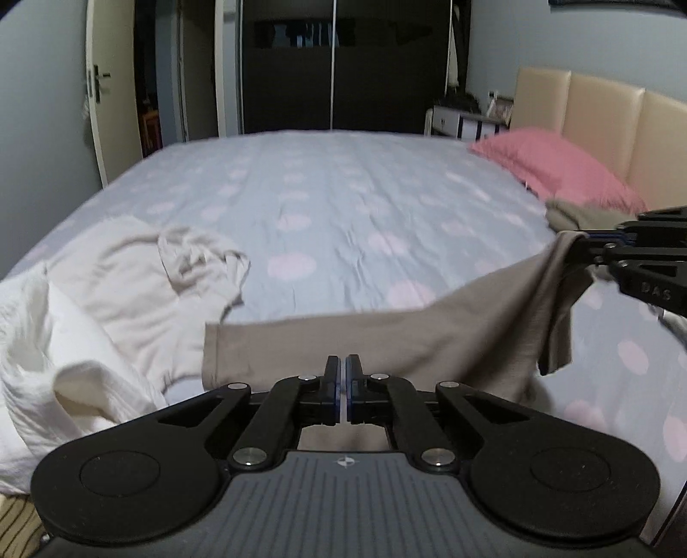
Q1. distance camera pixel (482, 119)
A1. roughly 5.2 ft

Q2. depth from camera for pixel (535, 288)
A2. roughly 0.7 ft

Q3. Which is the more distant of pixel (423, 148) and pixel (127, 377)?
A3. pixel (423, 148)

